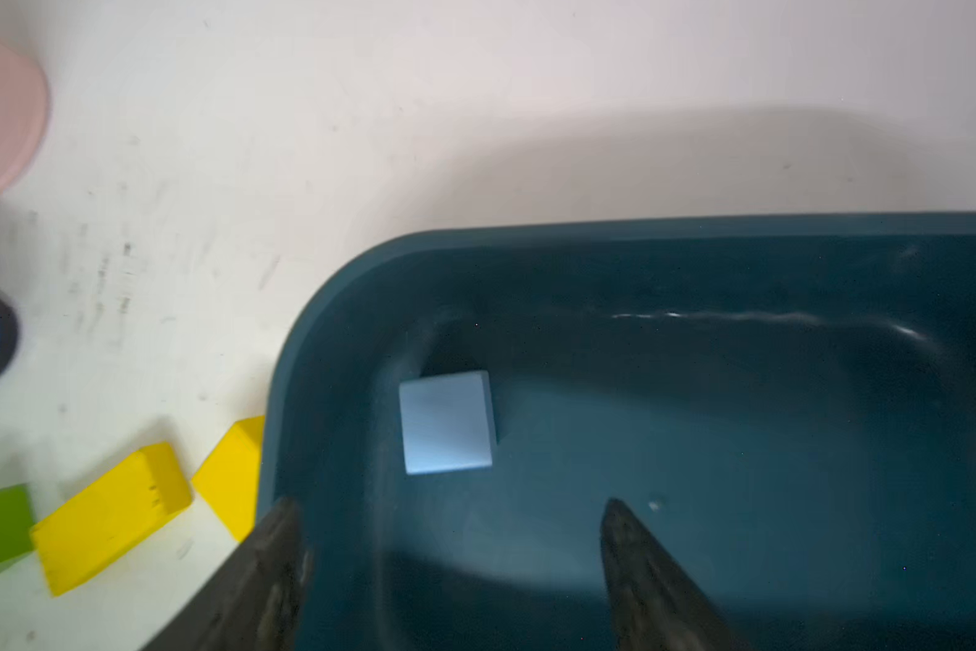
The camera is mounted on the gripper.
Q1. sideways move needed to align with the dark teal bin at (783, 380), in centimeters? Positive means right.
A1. 12

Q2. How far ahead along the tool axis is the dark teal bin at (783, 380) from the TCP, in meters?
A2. 0.06

